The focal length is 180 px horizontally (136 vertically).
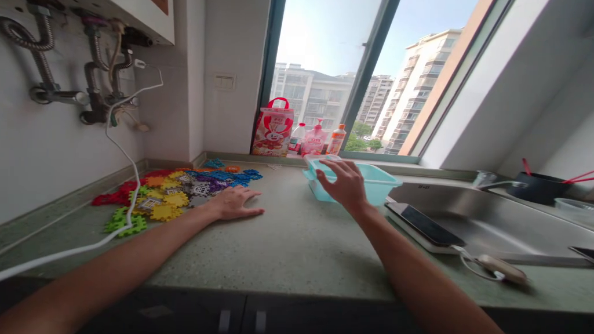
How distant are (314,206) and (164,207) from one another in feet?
1.333

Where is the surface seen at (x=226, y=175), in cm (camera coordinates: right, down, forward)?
(-26.0, 4.4, 62.9)

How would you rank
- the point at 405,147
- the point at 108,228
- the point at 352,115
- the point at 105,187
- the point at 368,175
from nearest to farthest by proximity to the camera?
1. the point at 108,228
2. the point at 105,187
3. the point at 368,175
4. the point at 352,115
5. the point at 405,147

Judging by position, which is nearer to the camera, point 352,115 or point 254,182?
point 254,182

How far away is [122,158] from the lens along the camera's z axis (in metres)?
0.467

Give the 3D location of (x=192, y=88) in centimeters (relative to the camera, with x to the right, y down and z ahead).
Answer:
(-34.0, -34.0, 49.5)

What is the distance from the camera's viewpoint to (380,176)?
66.2 cm

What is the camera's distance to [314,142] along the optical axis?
87.5 centimetres

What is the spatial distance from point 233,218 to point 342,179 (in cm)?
28.0

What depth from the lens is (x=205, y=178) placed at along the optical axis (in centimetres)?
55.3

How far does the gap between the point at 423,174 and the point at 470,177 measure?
0.192 meters

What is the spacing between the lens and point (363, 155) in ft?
3.837

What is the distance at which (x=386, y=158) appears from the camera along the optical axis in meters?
1.202

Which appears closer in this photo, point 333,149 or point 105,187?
point 105,187

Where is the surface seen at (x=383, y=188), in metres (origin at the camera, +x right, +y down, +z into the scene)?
(0.254, 0.081, 0.642)

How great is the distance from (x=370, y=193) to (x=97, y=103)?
830 millimetres

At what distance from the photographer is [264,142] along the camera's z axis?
0.782 metres

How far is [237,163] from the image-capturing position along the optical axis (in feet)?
2.487

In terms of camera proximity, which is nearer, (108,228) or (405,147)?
(108,228)

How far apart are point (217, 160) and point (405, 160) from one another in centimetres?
105.4

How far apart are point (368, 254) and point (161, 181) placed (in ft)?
1.828

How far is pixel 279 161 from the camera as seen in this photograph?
2.744 feet

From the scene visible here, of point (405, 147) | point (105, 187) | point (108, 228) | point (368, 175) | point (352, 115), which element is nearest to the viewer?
point (108, 228)
